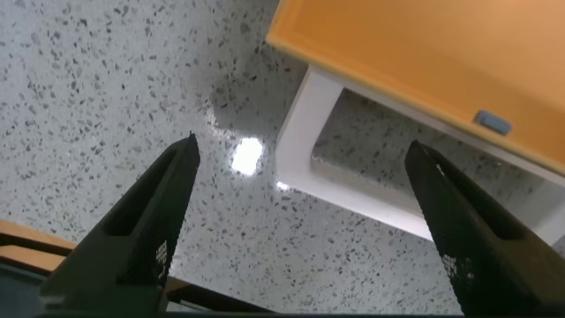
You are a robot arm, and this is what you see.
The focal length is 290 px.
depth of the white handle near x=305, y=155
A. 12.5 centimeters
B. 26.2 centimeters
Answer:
A
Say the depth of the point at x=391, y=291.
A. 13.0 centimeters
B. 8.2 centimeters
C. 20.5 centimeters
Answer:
C
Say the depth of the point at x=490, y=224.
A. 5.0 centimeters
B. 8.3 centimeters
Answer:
B
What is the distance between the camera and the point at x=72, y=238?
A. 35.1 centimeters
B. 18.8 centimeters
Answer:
B
